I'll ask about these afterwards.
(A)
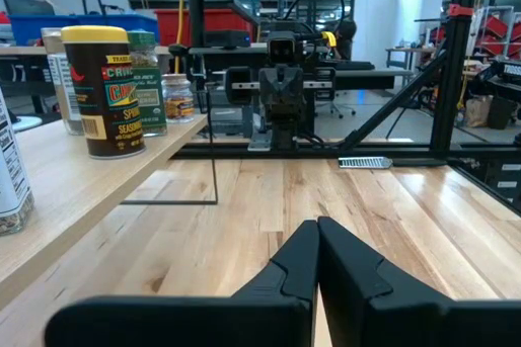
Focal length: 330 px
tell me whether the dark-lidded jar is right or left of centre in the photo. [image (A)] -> left
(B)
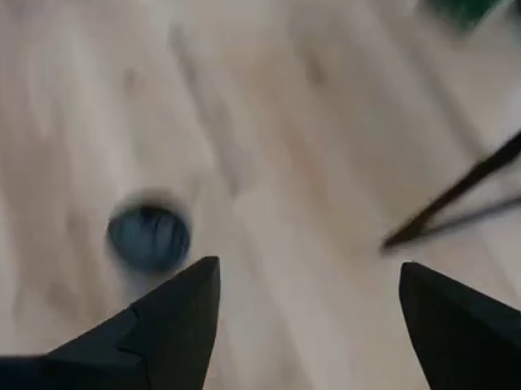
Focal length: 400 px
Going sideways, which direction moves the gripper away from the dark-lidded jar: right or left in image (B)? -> right
